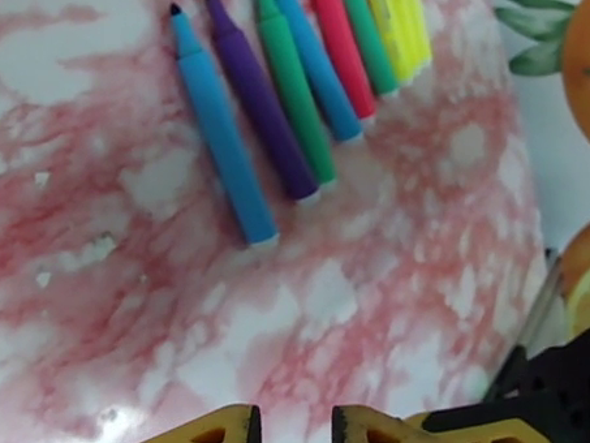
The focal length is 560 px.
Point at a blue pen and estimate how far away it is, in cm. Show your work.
Location: (202, 81)
Endpoints: (172, 4), (262, 243)
Size in pixels = sqrt((262 - 172)^2 + (243 - 4)^2) = 255 px
Actual size: about 11.9 cm
Depth = focal length * actual size / size in pixels = 560 * 11.9 / 255 = 26.1 cm
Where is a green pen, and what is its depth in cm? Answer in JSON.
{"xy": [281, 54], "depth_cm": 28.9}
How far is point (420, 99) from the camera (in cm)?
42.3
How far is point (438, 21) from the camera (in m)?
0.47
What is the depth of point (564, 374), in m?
0.14
